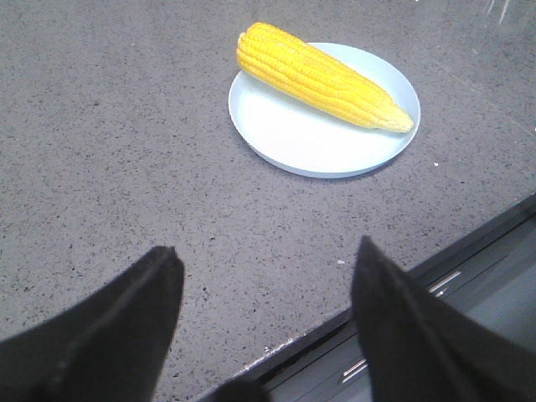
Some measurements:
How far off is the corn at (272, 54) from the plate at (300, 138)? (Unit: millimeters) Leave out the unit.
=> 81
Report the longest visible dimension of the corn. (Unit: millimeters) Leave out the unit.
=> 183
